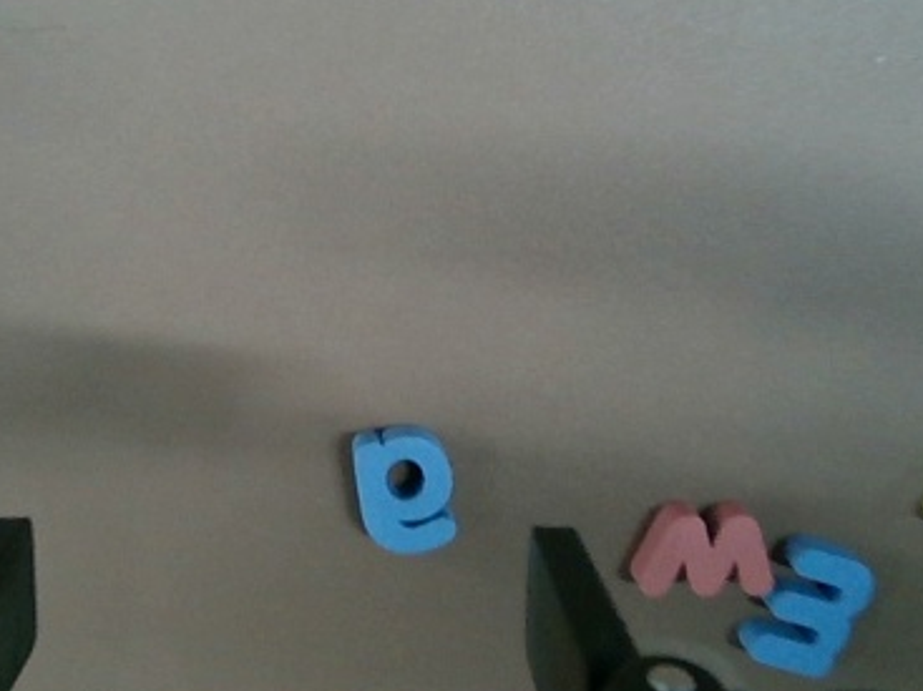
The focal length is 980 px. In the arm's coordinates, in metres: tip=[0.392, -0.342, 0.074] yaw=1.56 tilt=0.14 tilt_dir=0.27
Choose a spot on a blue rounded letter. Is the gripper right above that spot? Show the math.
Blue rounded letter: pixel (403, 488)
Where the gripper would land: (288, 391)
Offset right in the image ≈ 0.028 m
Offset up in the image ≈ -0.028 m
Image right, in the arm's axes = (cos(yaw), sin(yaw)) = (cos(1.56), sin(1.56)) = (0.011, 1.000)
Image up, in the arm's axes = (-sin(yaw), cos(yaw)) = (-1.000, 0.011)
Move = offset right × image right + offset up × image up = 0.028 × (0.011, 1.000) + (-0.028) × (-1.000, 0.011) = (0.028, 0.028) m
Goal = tip + move = (0.392, -0.342) + (0.028, 0.028) = (0.420, -0.314) m
Length of the move = √(0.028² + 0.028²) = 0.040 m
Lined up (within 0.02 m)? 0.040 ≥ 0.02, so no
